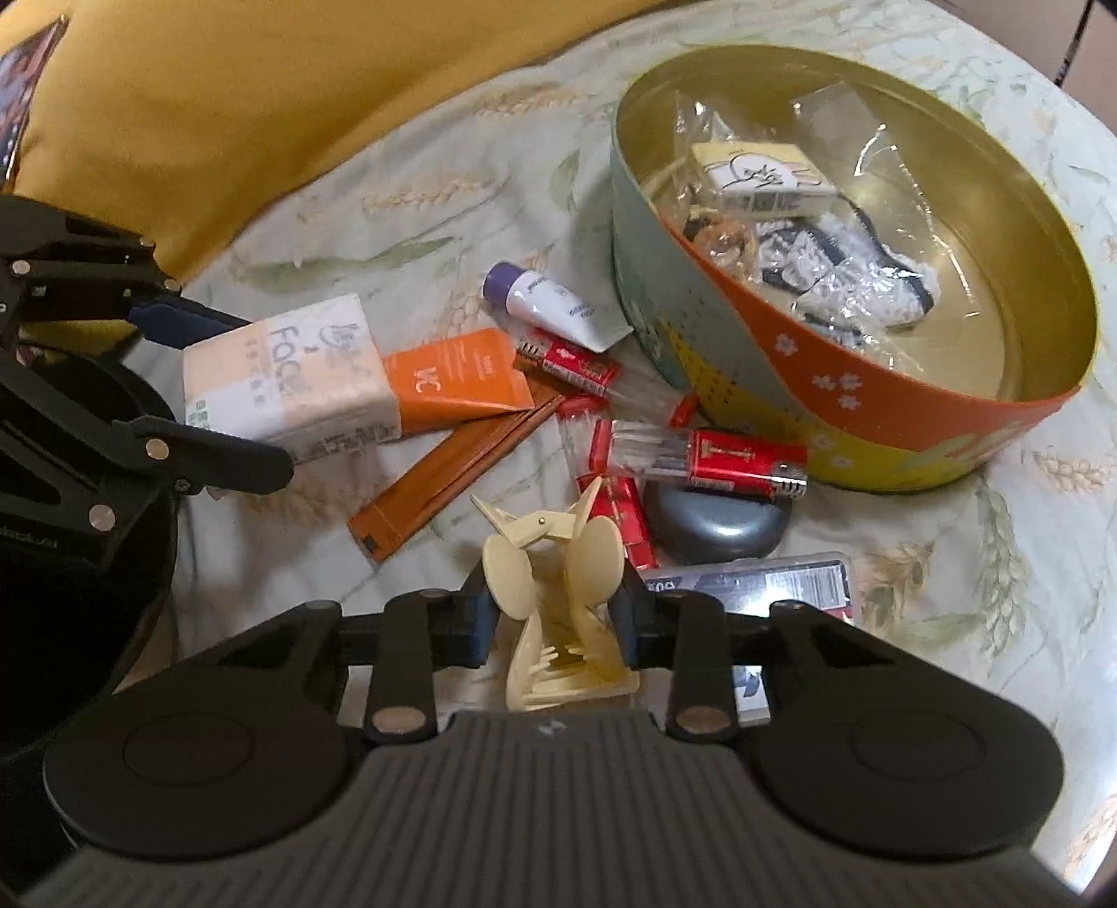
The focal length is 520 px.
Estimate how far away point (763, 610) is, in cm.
16.0
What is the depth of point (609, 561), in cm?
12.0
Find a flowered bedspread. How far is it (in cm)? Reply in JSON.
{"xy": [986, 575], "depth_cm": 17.2}
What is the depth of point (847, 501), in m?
0.200
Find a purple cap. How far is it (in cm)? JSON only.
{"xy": [502, 275], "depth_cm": 24.4}
